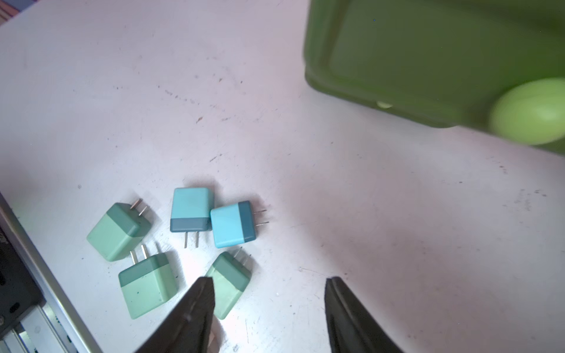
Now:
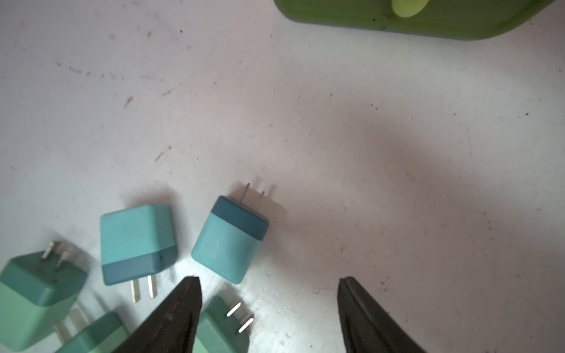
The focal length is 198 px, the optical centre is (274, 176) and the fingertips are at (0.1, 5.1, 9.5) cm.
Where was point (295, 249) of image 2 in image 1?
[291, 238]
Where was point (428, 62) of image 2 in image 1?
[400, 135]
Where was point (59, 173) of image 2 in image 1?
[146, 156]
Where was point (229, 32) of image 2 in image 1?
[272, 89]
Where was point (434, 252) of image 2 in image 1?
[384, 260]
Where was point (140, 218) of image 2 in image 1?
[199, 194]
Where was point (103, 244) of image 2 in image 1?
[173, 206]
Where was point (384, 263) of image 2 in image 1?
[349, 260]
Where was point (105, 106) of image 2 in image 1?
[183, 119]
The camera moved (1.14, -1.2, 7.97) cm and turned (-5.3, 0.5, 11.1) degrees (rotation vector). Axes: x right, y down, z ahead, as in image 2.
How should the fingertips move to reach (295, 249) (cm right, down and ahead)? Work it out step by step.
Same point in image 1: (291, 238)
Lens distortion: small
Without the rotation = (291, 238) rotated by (5.3, -0.5, -11.1) degrees = (298, 214)
Parallax in y = 214 − 249 = -35 px
Pixels from centre = 214 − 176 = 38 px
Depth = (focal length × move down − pixels from centre × move ahead) ÷ parallax = (198 × (-1.2) − 38 × 7.97) ÷ (-35) = (-237.6 − 302.86) ÷ (-35) = -540.46 ÷ (-35) = 15.4 cm
Right of the camera ≈ 1.6 cm
Down from the camera ≈ 5.3 cm
From the fingertips = (right, down, depth) − fingertips = (1.6, 5.3, 15.4) − (0.1, 5.1, 9.5) = (1.5, 0.2, 5.9) cm
Between the fingers? no
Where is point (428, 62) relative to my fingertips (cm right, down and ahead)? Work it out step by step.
Same point in image 1: (400, 135)
Lens distortion: small
Without the rotation = (400, 135) rotated by (5.3, -0.5, -11.1) degrees = (389, 92)
Parallax in x = 389 − 428 = -39 px
Pixels from centre = 389 − 274 = 115 px
Depth = (focal length × move right − pixels from centre × move ahead) ÷ parallax = (198 × 1.14 − 115 × 7.97) ÷ (-39) = (225.72 − 916.55) ÷ (-39) = -690.83 ÷ (-39) = 17.7 cm
Right of the camera ≈ 13.8 cm
Down from the camera ≈ -9.5 cm
From the fingertips = (right, down, depth) − fingertips = (13.8, -9.5, 17.7) − (0.1, 5.1, 9.5) = (13.7, -14.6, 8.2) cm
Between the fingers? no
